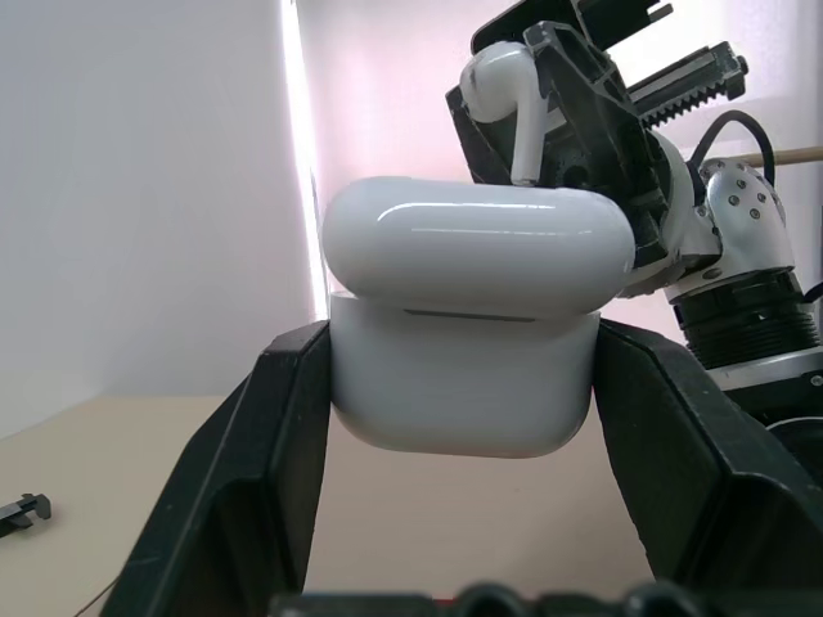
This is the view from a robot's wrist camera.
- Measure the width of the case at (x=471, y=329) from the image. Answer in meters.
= 0.05
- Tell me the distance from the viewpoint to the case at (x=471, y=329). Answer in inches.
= 3
